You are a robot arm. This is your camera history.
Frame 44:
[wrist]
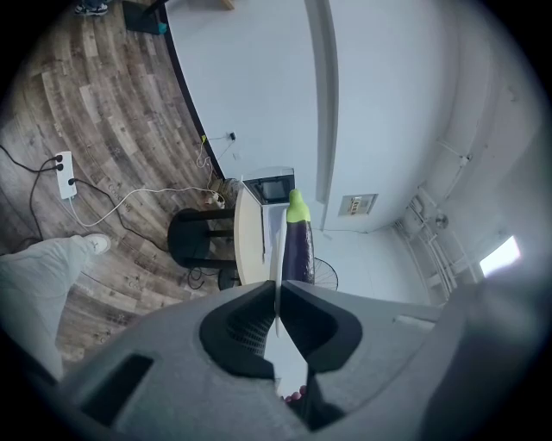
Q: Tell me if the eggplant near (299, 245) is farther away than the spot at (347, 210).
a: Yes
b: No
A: b
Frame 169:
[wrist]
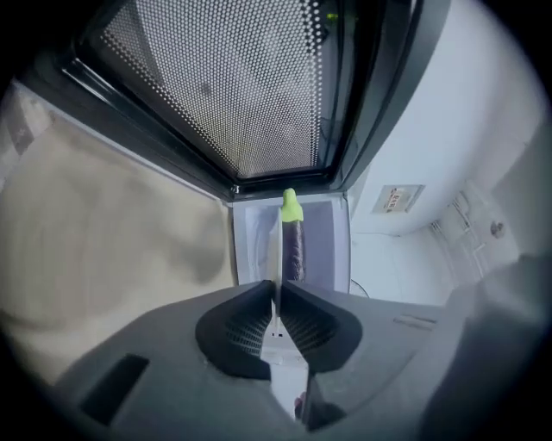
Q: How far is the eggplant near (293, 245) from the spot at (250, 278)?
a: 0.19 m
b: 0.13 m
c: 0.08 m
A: a
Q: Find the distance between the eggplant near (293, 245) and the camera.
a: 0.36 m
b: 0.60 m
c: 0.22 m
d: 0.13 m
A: d
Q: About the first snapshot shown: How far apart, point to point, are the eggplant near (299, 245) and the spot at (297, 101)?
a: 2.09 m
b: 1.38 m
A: b
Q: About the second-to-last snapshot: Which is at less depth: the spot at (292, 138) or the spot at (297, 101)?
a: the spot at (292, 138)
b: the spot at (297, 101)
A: b
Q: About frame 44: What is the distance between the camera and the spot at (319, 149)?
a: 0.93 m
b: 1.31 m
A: b
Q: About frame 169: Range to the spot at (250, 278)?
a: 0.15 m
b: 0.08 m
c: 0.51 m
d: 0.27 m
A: d
